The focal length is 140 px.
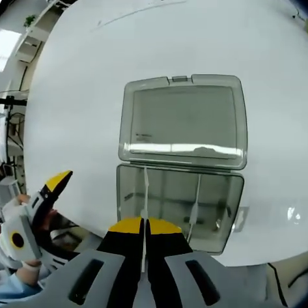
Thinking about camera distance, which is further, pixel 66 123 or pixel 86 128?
pixel 66 123

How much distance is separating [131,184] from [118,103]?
141mm

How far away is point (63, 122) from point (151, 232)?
333 mm

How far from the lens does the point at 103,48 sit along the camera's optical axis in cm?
23.8

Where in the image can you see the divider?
(146,186)

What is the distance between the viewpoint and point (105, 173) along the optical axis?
9.66 inches

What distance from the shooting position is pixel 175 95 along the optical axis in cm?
16.9

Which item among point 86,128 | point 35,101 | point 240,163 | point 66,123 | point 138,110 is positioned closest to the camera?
point 240,163

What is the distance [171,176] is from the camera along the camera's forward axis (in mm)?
201

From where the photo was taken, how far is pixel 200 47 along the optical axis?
0.17 meters

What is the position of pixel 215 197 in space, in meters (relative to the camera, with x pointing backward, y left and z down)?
(-0.178, -0.089, 0.062)

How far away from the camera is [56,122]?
304 millimetres

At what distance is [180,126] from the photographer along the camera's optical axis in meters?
0.17

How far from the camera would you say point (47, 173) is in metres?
0.34

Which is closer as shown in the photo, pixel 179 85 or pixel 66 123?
pixel 179 85

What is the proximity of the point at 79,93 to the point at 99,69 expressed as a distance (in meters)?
0.07

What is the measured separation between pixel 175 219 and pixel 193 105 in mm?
170

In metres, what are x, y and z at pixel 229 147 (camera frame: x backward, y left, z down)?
(-0.146, -0.090, -0.007)
